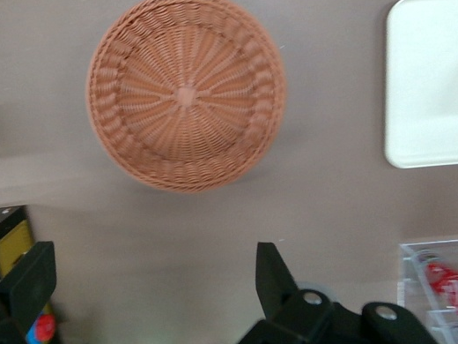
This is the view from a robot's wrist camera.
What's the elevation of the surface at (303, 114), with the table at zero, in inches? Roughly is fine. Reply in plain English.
It's 0 inches up.
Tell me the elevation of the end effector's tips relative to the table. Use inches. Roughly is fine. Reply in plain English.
The drop is 16 inches.
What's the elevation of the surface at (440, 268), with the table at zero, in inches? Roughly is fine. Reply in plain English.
It's 2 inches up.
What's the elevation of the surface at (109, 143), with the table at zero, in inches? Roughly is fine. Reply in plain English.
It's 2 inches up.
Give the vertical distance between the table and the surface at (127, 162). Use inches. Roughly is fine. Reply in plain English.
Its height is 2 inches.
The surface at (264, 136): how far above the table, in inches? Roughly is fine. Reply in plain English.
It's 2 inches up.
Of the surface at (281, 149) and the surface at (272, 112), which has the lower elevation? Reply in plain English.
The surface at (281, 149) is lower.
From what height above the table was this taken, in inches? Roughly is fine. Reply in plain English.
The camera is at 22 inches.
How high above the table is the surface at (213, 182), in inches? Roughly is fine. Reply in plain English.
Its height is 2 inches.
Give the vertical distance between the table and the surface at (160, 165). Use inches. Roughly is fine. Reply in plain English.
It's 1 inch up.
